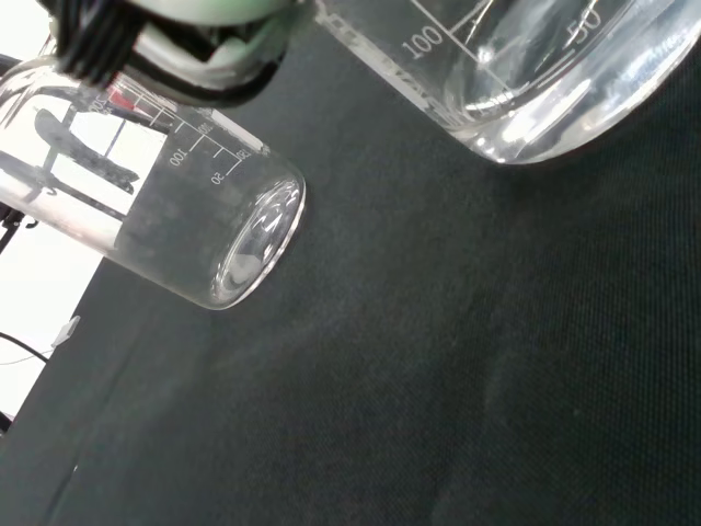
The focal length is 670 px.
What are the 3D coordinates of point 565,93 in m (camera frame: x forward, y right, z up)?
(0.120, 0.038, 0.030)

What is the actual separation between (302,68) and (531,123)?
23.3 cm

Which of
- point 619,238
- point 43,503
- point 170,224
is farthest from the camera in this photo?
point 43,503

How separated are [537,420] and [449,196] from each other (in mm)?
69

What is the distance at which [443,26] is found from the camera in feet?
0.379

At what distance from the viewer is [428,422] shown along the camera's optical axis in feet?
0.397

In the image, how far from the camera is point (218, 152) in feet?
0.718

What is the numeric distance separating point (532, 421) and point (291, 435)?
0.070 m

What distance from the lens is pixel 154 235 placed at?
0.716 ft

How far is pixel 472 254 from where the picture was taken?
0.452ft

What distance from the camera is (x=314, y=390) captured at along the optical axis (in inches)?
6.28

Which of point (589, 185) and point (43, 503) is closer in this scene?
point (589, 185)

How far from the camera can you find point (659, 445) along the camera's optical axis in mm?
84

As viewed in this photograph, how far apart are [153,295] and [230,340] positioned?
13.5 centimetres

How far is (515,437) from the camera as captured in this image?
104mm

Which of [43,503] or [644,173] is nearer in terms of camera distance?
[644,173]

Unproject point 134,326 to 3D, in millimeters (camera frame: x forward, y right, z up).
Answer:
(337, -110, -31)

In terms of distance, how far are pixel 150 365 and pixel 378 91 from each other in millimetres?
145

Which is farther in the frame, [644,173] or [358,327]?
[358,327]

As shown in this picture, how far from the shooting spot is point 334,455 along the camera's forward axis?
0.139 metres

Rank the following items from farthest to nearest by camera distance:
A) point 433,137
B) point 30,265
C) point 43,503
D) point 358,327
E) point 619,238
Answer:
1. point 30,265
2. point 43,503
3. point 433,137
4. point 358,327
5. point 619,238

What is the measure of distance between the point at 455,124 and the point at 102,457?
0.202m

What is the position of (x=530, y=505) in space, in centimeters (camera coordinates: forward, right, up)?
(9.5, 2.5, -3.4)
